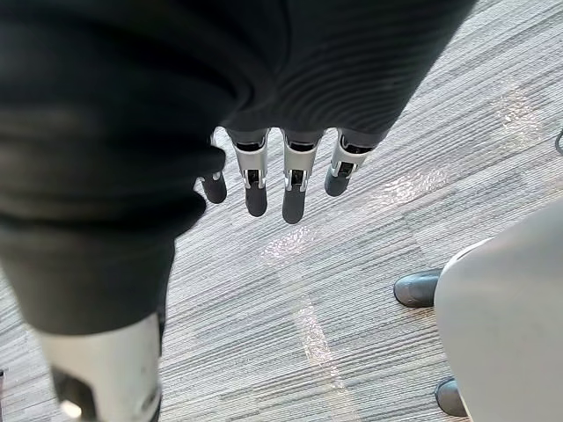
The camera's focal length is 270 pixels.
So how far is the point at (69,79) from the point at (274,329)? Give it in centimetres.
About 64.1cm
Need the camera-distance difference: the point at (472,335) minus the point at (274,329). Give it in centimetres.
About -46.9cm
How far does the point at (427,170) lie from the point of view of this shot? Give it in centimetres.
About 53.2cm
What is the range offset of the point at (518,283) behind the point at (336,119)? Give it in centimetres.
About 6.1cm
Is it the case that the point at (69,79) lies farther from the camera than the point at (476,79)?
No
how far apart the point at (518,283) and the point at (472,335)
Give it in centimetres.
About 3.8cm
